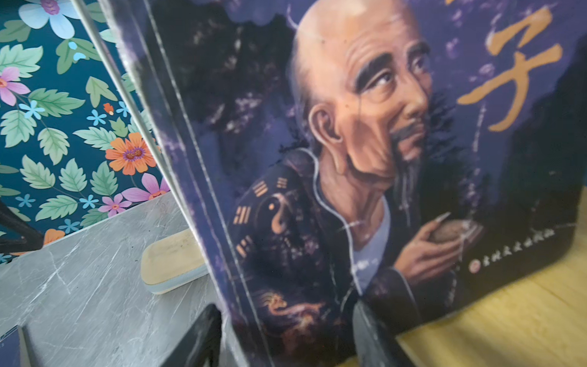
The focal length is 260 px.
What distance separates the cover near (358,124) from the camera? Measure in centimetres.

8.6

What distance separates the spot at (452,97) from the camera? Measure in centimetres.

9.3

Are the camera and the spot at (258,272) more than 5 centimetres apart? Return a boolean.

True

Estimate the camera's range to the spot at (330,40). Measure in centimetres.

7.6

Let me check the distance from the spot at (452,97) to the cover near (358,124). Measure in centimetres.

3.7

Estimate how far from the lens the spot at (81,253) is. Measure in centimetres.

46.1

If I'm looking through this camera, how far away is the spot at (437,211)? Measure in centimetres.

10.6

